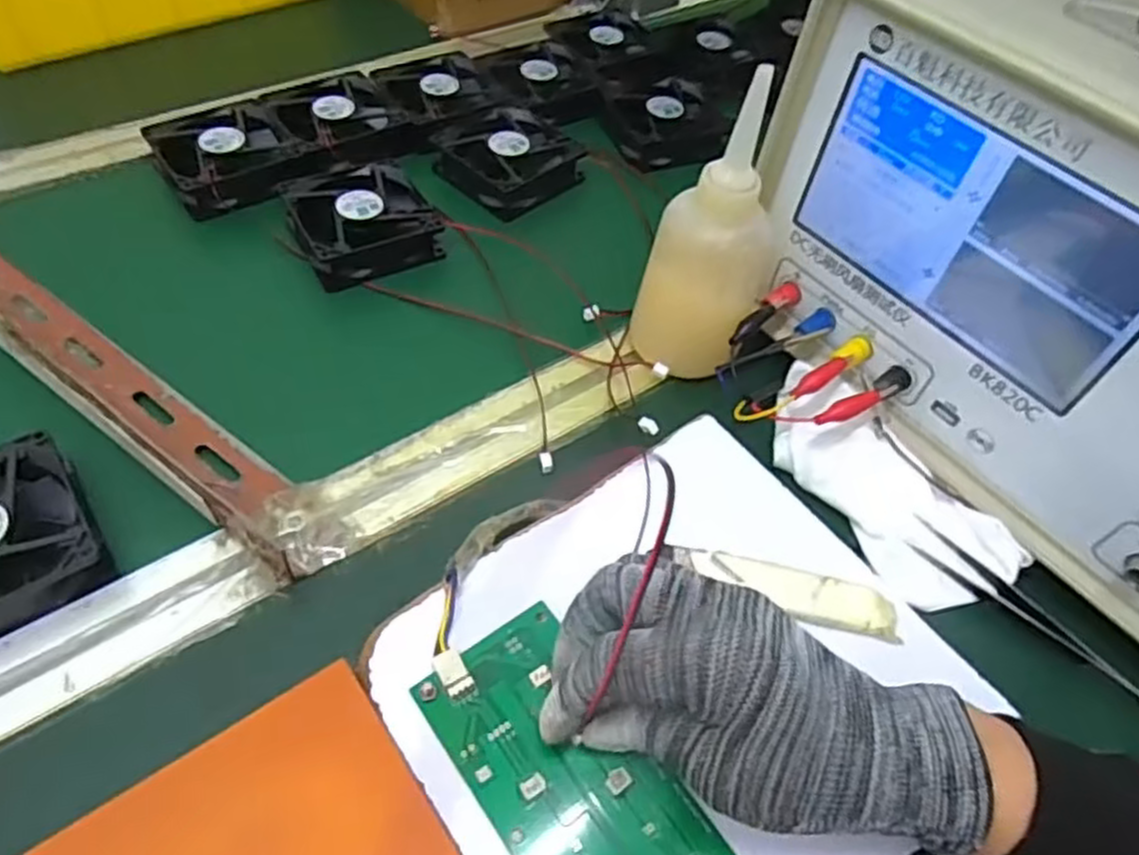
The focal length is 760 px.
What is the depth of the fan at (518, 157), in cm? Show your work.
Edge pixels: (437, 154), (586, 154)
Real size ≈ 10.6 cm
Size in the image = 586 − 437 = 149 px
Depth = focal length × real size ÷ size in the image = 760 × 10.6 ÷ 149 = 54.1 cm
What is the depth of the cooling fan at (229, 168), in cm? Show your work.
Edge pixels: (175, 197), (316, 151)
Real size ≈ 9.9 cm
Size in the image = √((316 − 175)² + (197 − 151)²) = 148 px
Depth = focal length × real size ÷ size in the image = 760 × 9.9 ÷ 148 = 50.8 cm
